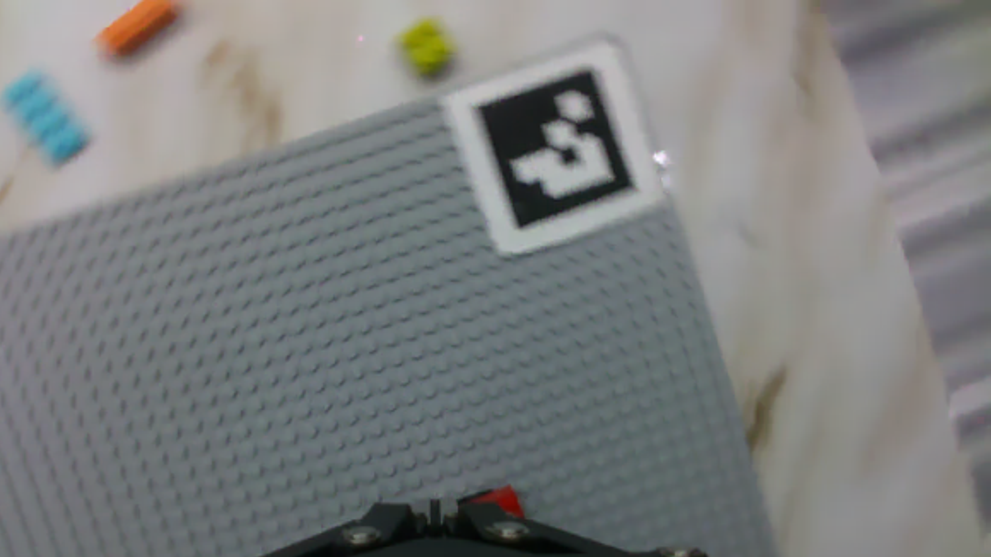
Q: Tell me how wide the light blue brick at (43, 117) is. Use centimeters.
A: 1.9 centimeters, roughly.
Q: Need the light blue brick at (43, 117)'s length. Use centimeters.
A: I'd put the light blue brick at (43, 117) at 3.3 centimeters.
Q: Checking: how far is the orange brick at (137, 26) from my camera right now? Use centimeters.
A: Depth: 27.9 centimeters.
